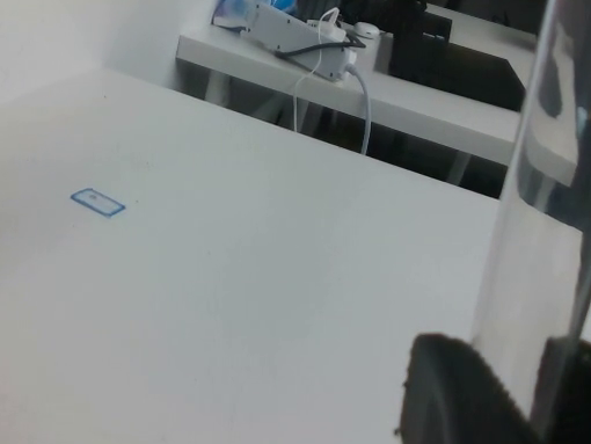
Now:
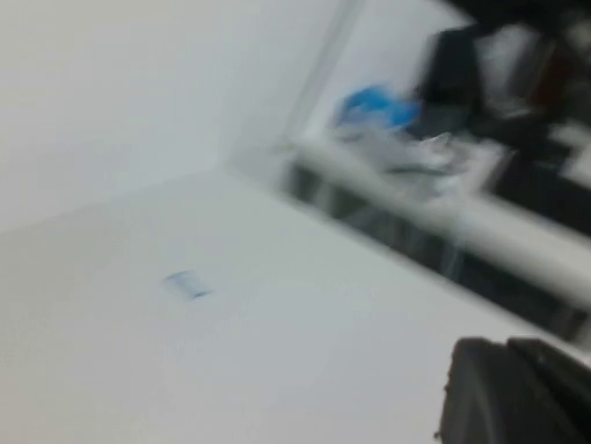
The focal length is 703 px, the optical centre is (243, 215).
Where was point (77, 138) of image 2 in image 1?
out of view
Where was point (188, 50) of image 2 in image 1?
out of view
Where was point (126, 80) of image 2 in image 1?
out of view
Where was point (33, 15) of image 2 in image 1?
out of view
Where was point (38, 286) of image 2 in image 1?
out of view
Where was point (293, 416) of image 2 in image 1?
out of view
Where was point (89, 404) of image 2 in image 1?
out of view
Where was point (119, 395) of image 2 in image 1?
out of view
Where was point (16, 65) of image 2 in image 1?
out of view
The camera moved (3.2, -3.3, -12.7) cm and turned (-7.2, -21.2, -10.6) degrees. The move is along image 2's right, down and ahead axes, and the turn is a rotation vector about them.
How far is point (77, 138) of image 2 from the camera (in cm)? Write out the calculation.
Match in image 1: out of view, so can't triangulate
Estimated depth ~ 62.9 cm
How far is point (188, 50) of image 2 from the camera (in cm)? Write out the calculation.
Match in image 1: out of view, so can't triangulate
Estimated depth ~ 68.8 cm
